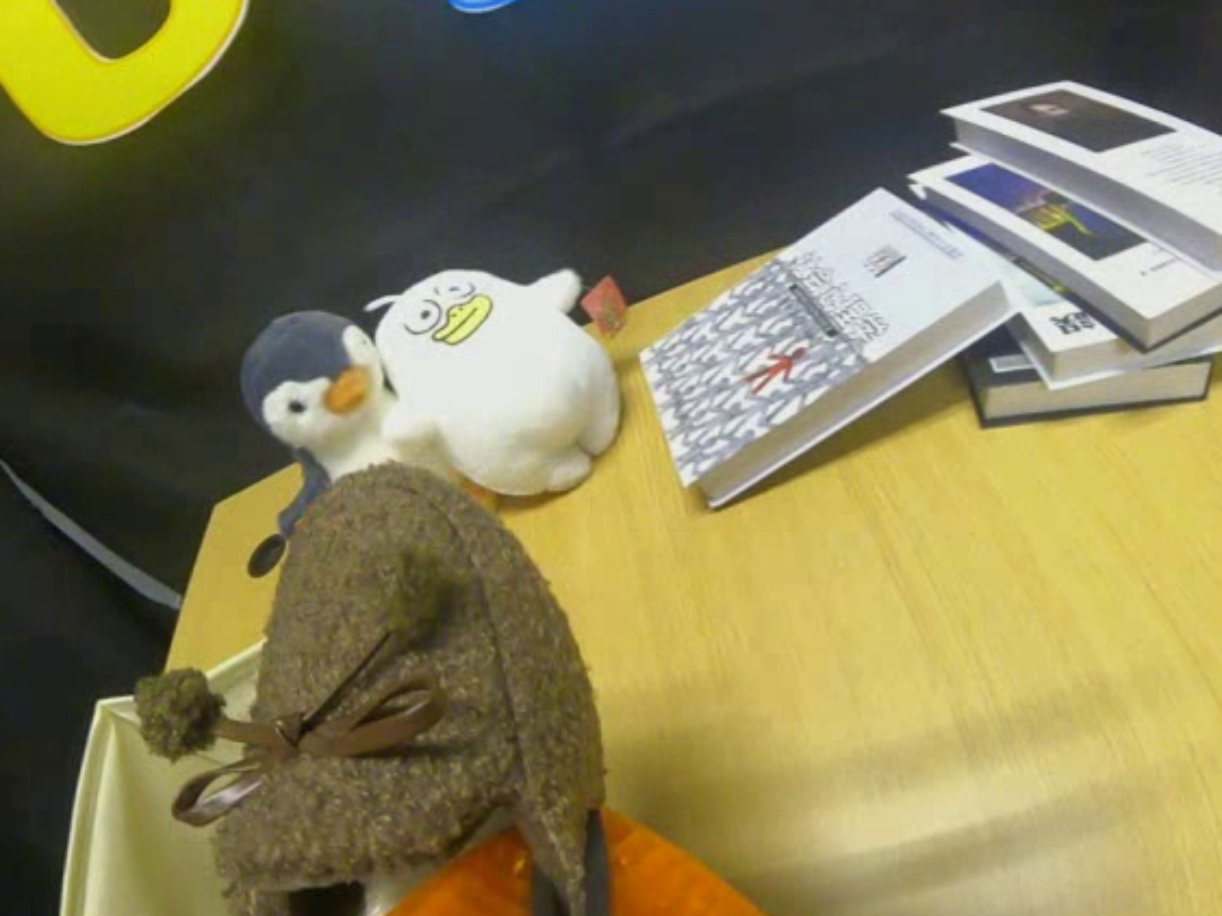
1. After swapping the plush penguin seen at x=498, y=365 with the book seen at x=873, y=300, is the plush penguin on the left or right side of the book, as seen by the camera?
Right
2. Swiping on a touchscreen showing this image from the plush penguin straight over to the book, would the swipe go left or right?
Right
